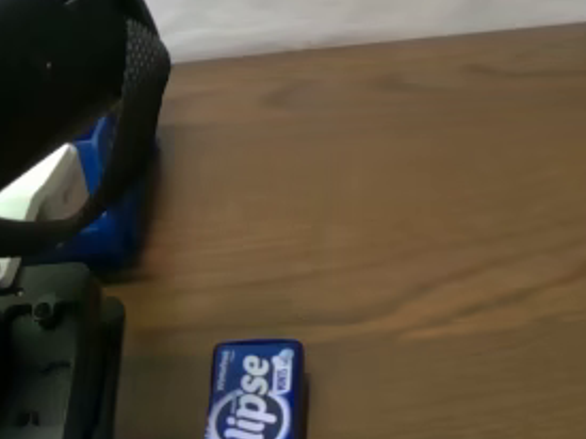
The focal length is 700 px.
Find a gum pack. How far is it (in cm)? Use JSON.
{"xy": [252, 423], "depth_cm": 26.3}
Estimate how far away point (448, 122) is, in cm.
50.0
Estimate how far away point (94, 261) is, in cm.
37.1
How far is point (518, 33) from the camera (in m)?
0.626
